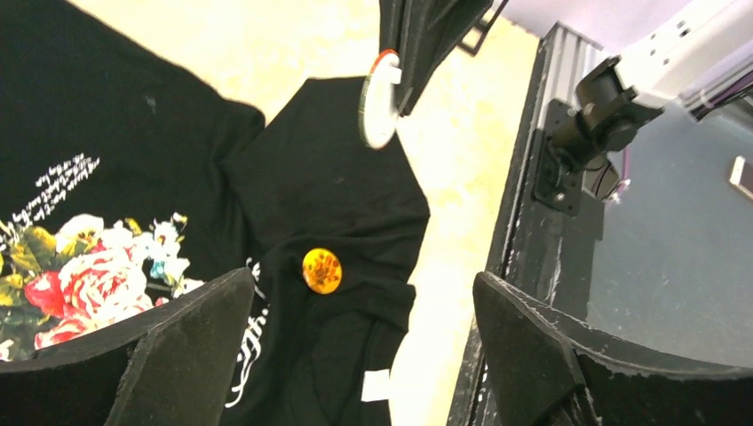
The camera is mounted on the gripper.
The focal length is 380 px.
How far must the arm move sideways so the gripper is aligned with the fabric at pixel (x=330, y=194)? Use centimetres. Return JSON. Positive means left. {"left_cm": 5.0}
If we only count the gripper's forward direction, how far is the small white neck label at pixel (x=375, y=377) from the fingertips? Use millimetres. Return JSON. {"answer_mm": 45}
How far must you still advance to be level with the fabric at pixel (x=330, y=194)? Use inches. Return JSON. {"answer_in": 8.8}
